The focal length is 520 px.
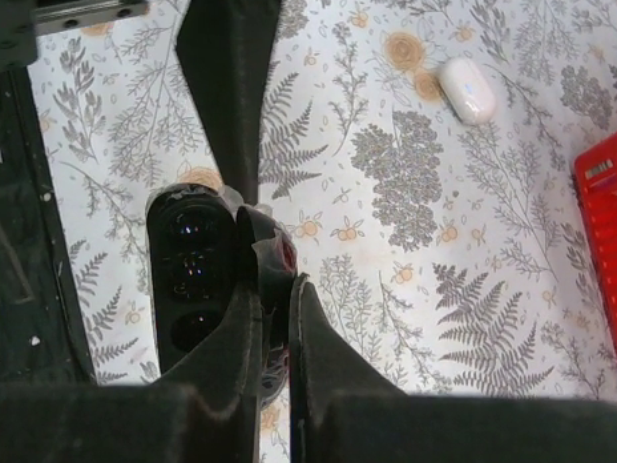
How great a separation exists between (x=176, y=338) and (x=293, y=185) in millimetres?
313

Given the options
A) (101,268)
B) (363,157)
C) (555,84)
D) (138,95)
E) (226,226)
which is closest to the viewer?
(226,226)

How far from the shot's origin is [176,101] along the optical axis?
444 mm

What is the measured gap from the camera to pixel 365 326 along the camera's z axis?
1.475 feet

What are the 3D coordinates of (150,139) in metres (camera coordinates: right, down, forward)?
(-0.133, -0.078, 0.434)

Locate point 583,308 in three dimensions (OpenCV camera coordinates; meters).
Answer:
(0.258, 0.072, 0.501)

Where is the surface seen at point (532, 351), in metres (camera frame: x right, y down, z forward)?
(0.202, 0.109, 0.481)

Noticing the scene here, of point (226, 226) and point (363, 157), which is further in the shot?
point (363, 157)

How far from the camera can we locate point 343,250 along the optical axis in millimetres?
456

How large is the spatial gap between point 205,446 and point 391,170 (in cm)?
44.7

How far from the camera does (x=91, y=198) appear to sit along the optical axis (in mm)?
414

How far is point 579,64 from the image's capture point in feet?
1.796

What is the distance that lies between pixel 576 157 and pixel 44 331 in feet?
1.676

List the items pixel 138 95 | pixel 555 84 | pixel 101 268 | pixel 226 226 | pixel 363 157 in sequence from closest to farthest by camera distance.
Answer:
pixel 226 226 → pixel 101 268 → pixel 138 95 → pixel 363 157 → pixel 555 84

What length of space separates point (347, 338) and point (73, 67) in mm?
326

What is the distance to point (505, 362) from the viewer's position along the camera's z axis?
0.474 meters

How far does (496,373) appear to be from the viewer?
0.470 metres

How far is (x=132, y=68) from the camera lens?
0.440 meters

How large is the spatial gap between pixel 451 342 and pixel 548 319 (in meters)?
0.100

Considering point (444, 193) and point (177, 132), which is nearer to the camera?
point (177, 132)

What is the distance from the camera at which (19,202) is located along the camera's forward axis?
15.93 inches

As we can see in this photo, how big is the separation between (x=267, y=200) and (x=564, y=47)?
1.167 feet

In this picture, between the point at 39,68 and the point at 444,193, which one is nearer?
the point at 39,68
